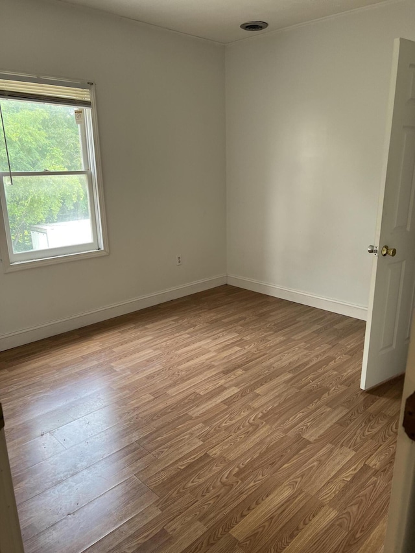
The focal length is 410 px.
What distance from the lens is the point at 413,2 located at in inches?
120

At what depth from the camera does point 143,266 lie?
4.18 m

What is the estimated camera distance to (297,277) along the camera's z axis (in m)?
4.31

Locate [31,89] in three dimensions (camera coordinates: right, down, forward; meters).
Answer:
(-1.35, -1.43, 3.14)

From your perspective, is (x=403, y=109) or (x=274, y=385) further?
(x=274, y=385)

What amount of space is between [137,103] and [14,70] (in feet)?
3.62

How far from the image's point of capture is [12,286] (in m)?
3.30

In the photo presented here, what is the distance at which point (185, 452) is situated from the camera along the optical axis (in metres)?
2.14

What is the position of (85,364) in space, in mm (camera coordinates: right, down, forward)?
(-919, 667, 3105)

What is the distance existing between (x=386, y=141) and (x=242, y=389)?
1731 millimetres

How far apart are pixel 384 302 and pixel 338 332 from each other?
3.49 ft

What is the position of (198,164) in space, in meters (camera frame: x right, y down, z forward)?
(-0.10, -1.21, 4.45)

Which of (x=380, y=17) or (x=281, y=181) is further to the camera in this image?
(x=281, y=181)

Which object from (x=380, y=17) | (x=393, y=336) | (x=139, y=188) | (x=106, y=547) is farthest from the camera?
(x=139, y=188)

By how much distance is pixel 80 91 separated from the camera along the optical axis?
11.2 feet

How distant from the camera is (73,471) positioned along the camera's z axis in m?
2.02

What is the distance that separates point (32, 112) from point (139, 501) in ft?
9.38

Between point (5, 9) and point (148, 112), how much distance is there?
1363 millimetres

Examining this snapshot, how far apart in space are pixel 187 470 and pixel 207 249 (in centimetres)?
303

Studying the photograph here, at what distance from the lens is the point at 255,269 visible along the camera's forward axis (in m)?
4.71

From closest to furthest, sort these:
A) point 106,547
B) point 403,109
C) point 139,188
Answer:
1. point 106,547
2. point 403,109
3. point 139,188

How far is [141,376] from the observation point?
9.55 feet

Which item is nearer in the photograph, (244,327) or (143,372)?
(143,372)
